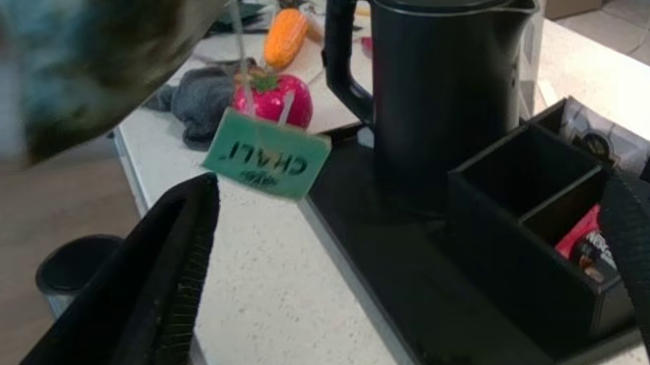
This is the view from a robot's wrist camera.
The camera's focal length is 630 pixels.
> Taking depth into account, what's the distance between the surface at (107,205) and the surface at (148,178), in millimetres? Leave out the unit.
1445
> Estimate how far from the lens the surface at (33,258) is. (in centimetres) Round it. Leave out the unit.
190
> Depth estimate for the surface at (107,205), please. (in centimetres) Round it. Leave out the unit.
205
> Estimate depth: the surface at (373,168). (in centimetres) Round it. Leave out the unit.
60
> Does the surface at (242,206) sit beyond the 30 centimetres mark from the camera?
yes
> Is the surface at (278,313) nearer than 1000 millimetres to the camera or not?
yes
